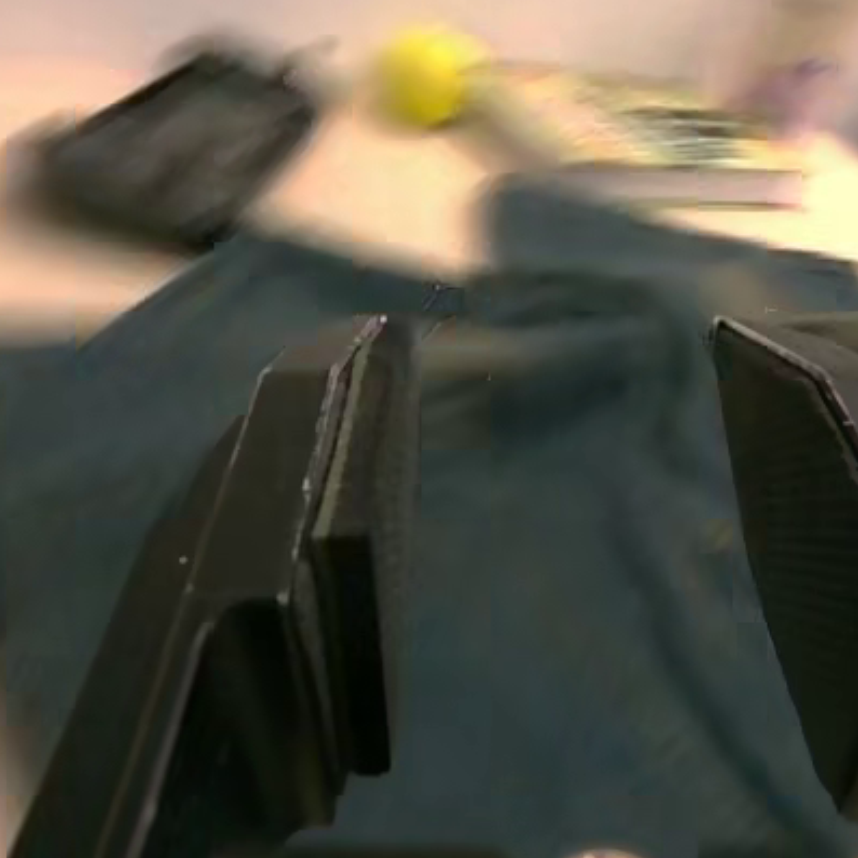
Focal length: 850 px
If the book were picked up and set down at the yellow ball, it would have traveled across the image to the left.
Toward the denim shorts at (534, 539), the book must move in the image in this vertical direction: down.
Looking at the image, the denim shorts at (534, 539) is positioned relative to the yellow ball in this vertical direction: down.
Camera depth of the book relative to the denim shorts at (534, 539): farther.
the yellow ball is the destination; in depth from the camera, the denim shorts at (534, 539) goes farther
